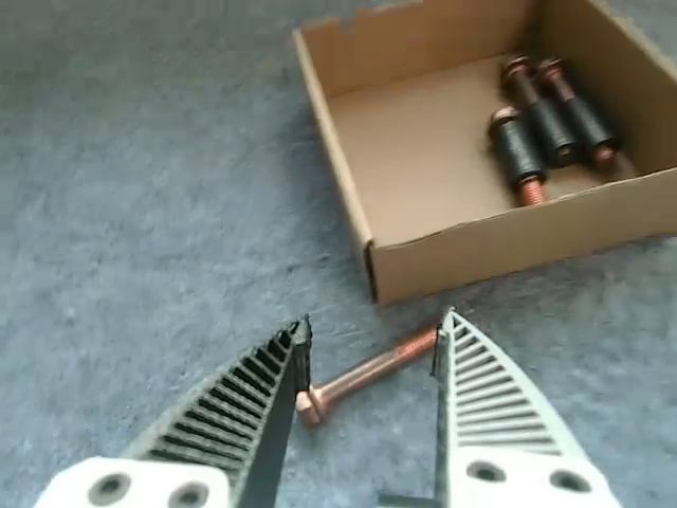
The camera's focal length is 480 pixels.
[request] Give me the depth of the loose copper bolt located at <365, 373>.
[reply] ~19.2 cm.
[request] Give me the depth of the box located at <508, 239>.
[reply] ~19.1 cm.
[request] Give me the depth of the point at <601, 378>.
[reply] ~18.6 cm.
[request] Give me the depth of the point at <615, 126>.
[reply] ~24.2 cm.
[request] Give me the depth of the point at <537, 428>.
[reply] ~9.0 cm.
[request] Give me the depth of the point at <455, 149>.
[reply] ~26.2 cm.
